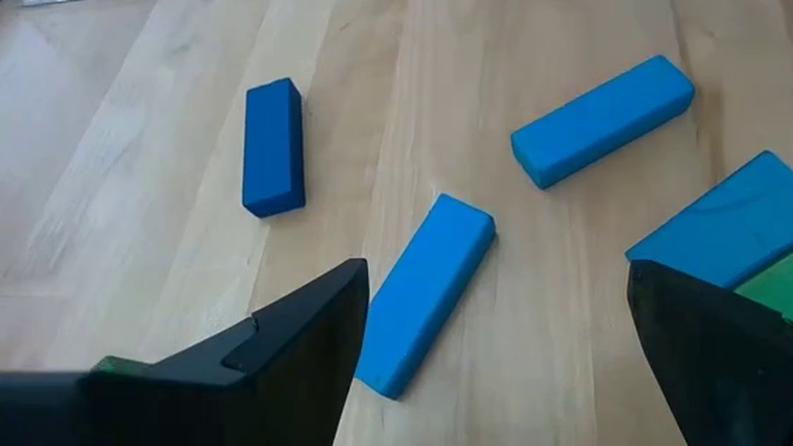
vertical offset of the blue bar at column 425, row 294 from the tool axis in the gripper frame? It's 3.1 centimetres down.
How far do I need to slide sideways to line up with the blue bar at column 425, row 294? 2.1 centimetres to the left, more or less.
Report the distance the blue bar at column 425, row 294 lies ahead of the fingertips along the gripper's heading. 5.0 centimetres from the fingertips.
